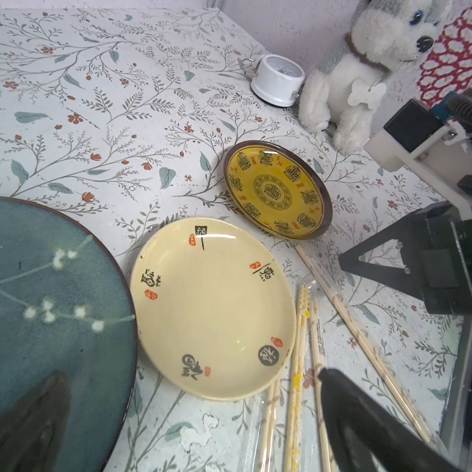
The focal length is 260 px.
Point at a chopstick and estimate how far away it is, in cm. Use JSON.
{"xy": [316, 330], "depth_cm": 25.3}
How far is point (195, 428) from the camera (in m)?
0.19
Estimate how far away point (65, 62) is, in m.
0.36
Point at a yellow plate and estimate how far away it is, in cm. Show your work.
Location: (277, 189)
Edge pixels: (230, 149), (324, 232)
Apparent span = sqrt((324 - 230)^2 + (232 - 149)^2) = 125 px
Actual span: about 15.0 cm
Depth = focal length * actual span / apparent span = 260 * 15.0 / 125 = 31.2 cm
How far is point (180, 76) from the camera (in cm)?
42.3
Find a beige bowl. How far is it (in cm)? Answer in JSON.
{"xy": [211, 294], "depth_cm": 23.7}
